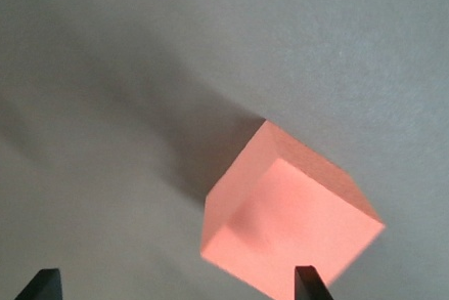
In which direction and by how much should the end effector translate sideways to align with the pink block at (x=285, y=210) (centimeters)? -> 4.6 cm to the right
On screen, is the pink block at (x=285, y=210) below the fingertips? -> no
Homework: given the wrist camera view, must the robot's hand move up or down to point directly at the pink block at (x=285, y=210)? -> up
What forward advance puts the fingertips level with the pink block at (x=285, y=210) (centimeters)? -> ~1.2 cm
